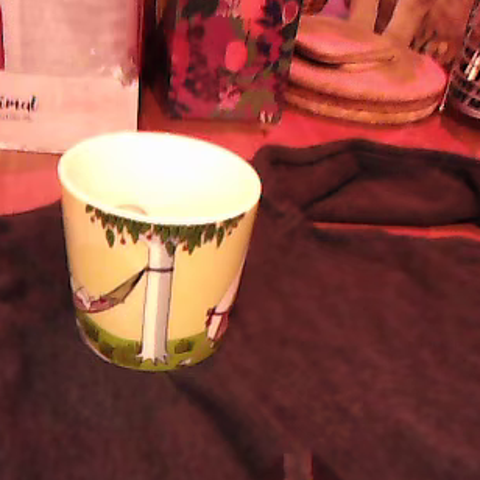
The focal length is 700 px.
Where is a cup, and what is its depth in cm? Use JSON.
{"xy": [158, 203], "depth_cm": 33.2}
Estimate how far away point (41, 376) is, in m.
0.292
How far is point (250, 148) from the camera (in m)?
0.532
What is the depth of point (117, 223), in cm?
26.3
